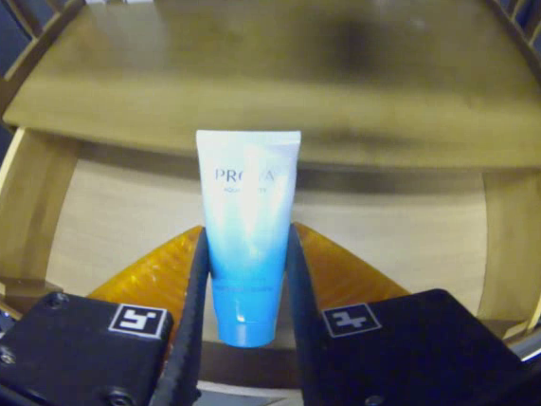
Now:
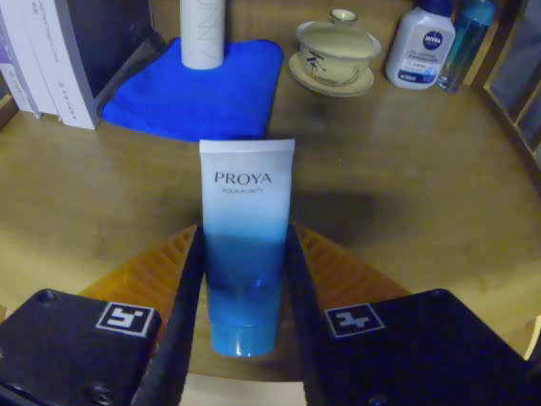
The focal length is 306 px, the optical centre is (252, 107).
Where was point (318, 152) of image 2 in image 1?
out of view
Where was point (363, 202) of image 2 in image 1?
[355, 23]
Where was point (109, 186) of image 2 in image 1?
[174, 24]
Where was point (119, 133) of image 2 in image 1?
[174, 0]
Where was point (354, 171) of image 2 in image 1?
[348, 7]
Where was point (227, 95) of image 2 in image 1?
out of view
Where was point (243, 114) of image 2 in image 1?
out of view
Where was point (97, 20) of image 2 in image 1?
out of view
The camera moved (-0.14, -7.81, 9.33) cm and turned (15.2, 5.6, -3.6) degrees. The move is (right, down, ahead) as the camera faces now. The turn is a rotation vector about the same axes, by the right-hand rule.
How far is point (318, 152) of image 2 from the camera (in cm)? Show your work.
Match in image 1: out of view, so can't triangulate
Depth by eye ~ 20.7 cm
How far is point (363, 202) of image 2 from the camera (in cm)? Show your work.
Match in image 1: (355, 23)
Lens distortion: too large to triangulate
Depth by eye ~ 17.2 cm
